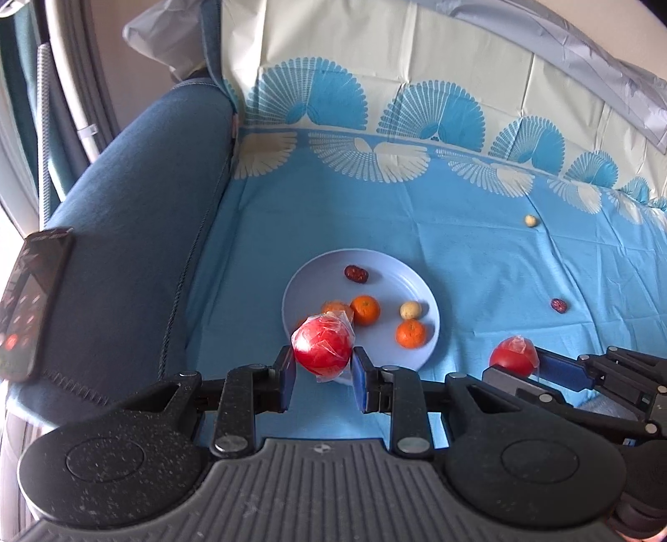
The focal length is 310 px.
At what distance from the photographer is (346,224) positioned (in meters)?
0.49

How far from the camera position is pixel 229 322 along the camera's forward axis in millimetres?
357

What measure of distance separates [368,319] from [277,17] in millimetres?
582

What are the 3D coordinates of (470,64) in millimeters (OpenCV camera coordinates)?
(317, -467, 503)

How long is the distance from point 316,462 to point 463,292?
415 millimetres

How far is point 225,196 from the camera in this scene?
51.7 cm

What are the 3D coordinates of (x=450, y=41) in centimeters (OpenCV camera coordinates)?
(26.2, -49.9, 47.1)

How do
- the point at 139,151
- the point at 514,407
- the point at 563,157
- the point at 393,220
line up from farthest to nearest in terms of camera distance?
the point at 563,157 > the point at 393,220 > the point at 139,151 > the point at 514,407

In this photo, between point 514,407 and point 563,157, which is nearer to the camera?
point 514,407

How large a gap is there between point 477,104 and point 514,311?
18.95 inches

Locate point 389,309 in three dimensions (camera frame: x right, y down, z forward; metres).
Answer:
(0.083, 0.039, 0.390)

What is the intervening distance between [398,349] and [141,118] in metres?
0.54

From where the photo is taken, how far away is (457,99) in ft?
1.84

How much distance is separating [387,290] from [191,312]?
25.5cm

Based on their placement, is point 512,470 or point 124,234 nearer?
point 512,470

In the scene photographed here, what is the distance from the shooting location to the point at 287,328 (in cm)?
34.2

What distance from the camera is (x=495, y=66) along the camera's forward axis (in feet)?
1.64

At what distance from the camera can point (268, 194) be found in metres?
0.52

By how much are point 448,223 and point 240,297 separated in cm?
36.6

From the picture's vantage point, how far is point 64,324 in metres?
0.19

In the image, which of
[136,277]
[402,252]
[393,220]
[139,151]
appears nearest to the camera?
[136,277]

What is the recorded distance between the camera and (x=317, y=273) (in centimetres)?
40.5

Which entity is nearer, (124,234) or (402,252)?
(124,234)
